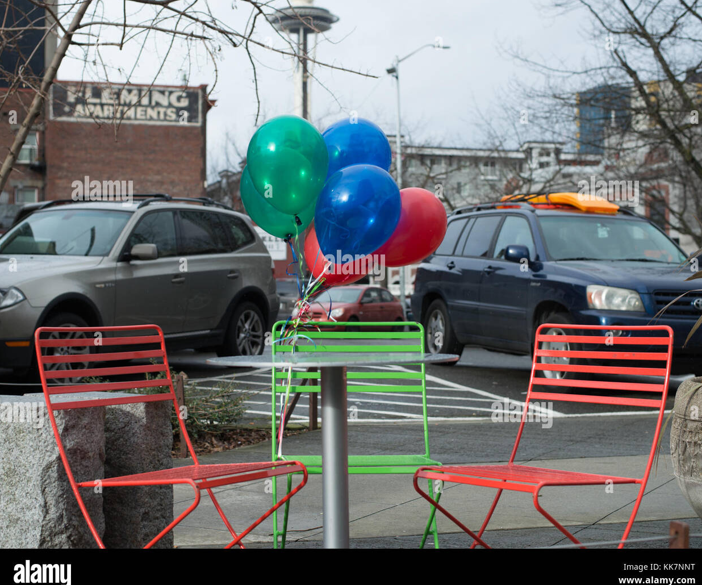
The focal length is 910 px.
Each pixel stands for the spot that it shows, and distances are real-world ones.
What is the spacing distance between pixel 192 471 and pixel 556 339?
1756 millimetres

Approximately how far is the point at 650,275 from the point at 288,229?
5.85 metres

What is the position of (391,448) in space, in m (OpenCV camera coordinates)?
(0.30, 1.18, 6.86)

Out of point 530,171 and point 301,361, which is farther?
point 530,171

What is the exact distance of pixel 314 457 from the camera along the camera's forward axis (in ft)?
13.4

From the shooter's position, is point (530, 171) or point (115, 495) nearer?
point (115, 495)

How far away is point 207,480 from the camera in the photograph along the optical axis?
3237mm

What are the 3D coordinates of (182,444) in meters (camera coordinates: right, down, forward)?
(-1.20, 1.08, 6.45)

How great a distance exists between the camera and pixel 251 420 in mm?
8160

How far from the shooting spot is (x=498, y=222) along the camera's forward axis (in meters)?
11.2

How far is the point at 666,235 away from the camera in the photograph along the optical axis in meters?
10.9

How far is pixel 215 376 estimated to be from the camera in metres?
10.9

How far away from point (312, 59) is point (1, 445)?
3417 millimetres

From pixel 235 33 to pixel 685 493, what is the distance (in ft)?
12.9

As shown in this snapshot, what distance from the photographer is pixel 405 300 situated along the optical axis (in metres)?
33.9

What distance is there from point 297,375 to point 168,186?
152 ft

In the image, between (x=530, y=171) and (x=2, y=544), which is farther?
(x=530, y=171)

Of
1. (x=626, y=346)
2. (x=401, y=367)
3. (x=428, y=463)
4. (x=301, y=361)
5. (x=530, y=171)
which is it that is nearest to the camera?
(x=301, y=361)

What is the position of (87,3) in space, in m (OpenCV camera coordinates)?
(-1.69, -1.86, 5.83)

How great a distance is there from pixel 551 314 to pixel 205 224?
4275mm

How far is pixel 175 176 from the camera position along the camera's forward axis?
49878mm

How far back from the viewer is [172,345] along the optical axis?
9.99m

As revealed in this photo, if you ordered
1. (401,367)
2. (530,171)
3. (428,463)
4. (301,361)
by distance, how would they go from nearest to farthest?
1. (301,361)
2. (428,463)
3. (401,367)
4. (530,171)
